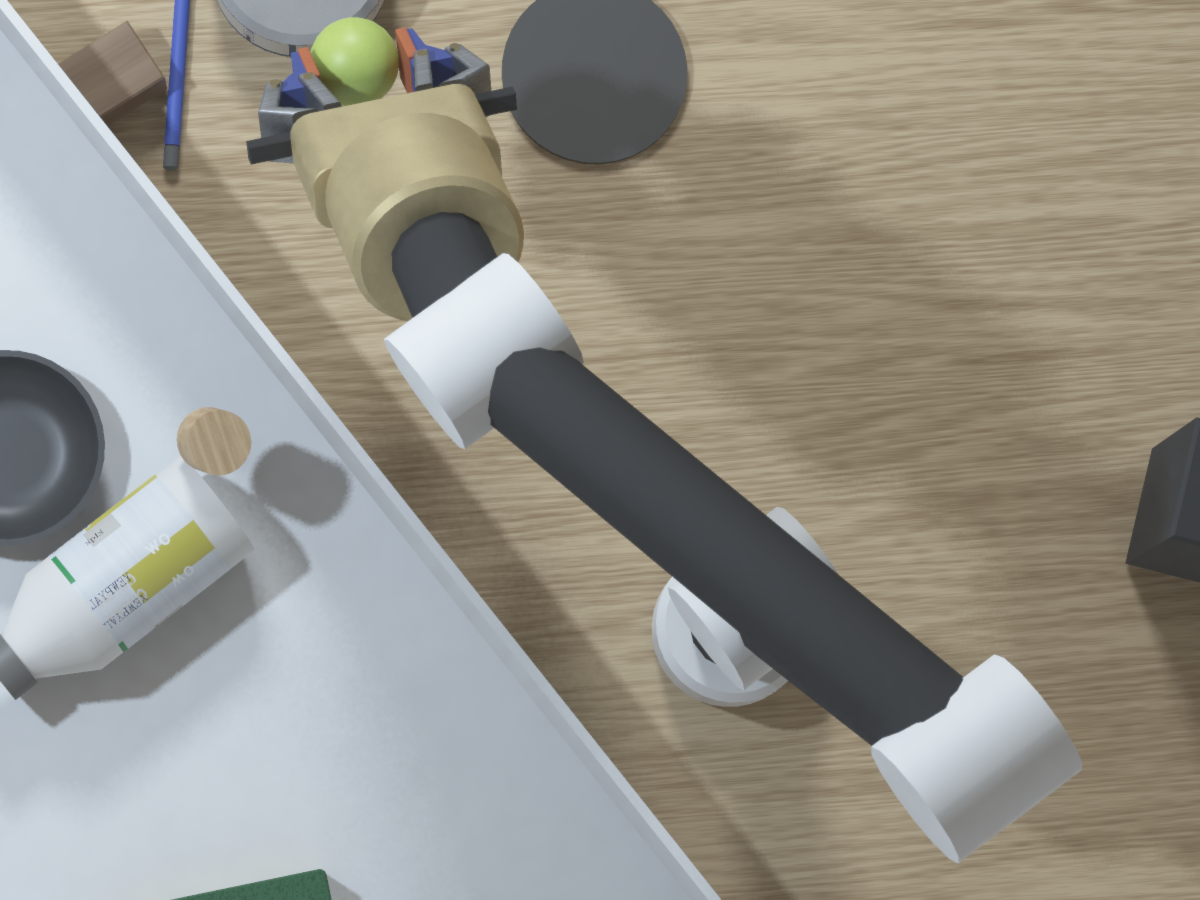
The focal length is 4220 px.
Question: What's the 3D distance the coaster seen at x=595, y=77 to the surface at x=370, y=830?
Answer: 0.37 m

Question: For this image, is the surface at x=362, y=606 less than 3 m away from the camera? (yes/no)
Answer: Yes

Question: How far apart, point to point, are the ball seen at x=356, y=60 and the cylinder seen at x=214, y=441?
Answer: 0.19 m

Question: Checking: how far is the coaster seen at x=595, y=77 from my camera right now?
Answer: 2.02 m

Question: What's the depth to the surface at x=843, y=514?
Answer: 2.00 m

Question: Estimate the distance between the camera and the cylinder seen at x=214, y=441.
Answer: 1.91 m

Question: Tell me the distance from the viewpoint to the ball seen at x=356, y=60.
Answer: 1.86 m

